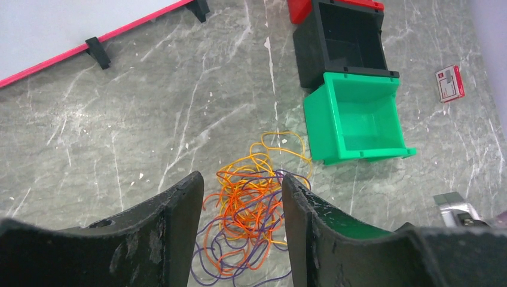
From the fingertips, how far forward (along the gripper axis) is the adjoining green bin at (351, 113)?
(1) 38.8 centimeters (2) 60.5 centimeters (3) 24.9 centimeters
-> (3)
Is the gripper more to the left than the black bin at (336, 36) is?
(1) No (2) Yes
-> (2)
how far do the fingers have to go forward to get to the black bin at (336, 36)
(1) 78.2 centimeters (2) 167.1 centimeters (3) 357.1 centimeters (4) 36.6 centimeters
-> (4)
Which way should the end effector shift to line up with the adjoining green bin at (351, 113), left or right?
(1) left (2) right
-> (2)
